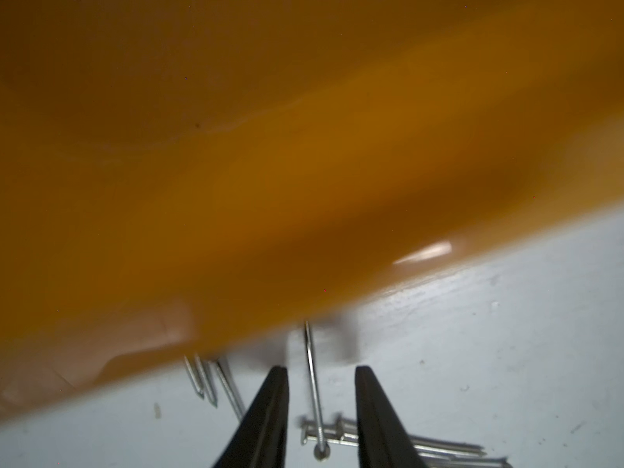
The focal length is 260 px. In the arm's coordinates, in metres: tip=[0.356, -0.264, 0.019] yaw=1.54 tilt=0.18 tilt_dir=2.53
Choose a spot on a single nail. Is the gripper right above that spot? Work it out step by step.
Single nail: pixel (313, 389)
Where the gripper would land: (324, 364)
Gap right in the picture: about -0.005 m
Gap up in the picture: about -0.011 m
Picture right, in the arm's axes = (cos(yaw), sin(yaw)) = (cos(1.54), sin(1.54)) = (0.031, 1.000)
Picture up, in the arm's axes = (-sin(yaw), cos(yaw)) = (-1.000, 0.031)
Move = gap right * picture right + gap up * picture up = -0.005 * (0.031, 1.000) + (-0.011) * (-1.000, 0.031) = (0.011, -0.005) m
Goal = tip + move = (0.356, -0.264) + (0.011, -0.005) = (0.367, -0.269) m
Length of the move = sqrt(0.011^2 + (-0.005)^2) = 0.012 m
Lined up (within 0.02 m)? 0.012 < 0.02, so yes
